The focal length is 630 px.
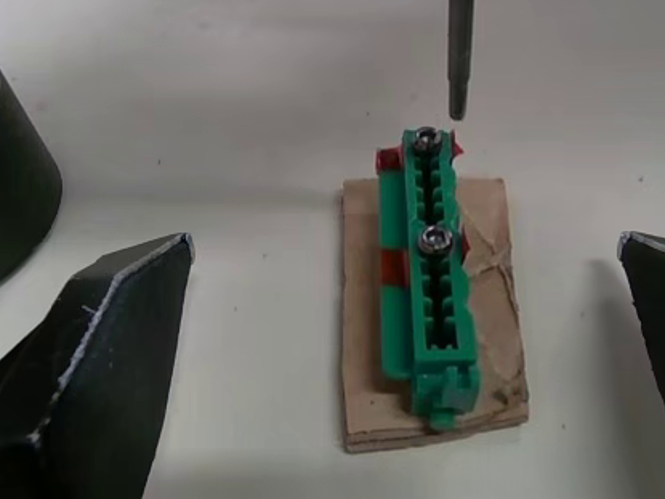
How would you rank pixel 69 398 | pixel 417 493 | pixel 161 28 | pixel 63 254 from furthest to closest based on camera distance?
pixel 161 28 > pixel 63 254 > pixel 417 493 > pixel 69 398

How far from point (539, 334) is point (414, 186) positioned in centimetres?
3.1

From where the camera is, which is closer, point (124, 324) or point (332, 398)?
point (124, 324)

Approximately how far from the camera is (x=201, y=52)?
0.151 meters

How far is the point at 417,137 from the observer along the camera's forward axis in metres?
0.101

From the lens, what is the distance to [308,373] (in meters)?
0.101

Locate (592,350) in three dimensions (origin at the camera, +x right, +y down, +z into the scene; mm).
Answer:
(41, 16, 100)

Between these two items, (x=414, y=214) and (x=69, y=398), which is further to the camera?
(x=414, y=214)

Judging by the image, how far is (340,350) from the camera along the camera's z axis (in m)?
0.104

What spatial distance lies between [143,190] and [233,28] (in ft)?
0.180

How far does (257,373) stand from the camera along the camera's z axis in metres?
0.102

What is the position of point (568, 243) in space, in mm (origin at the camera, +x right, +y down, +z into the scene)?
(42, -1, 111)

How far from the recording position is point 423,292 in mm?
93

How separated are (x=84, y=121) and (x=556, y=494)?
11.7cm

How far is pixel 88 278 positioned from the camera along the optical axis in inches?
3.02

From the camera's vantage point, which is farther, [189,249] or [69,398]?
[189,249]

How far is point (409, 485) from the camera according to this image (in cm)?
9.1

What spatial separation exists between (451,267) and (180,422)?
0.154 ft

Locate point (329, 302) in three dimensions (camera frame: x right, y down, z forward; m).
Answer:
(-0.001, 0.009, 0.109)

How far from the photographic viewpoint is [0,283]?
116 mm

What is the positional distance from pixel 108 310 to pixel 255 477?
0.037 metres

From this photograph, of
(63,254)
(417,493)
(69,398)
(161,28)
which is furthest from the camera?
(161,28)
